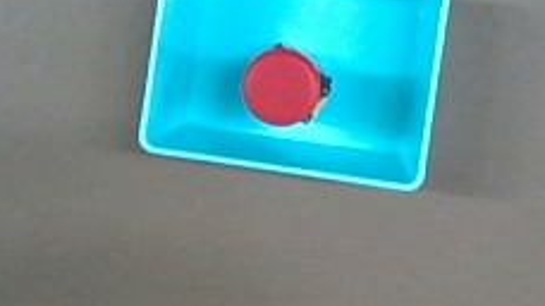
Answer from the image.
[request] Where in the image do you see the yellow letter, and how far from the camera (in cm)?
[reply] not found
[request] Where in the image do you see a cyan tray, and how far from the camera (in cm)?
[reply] column 402, row 101, 53.5 centimeters
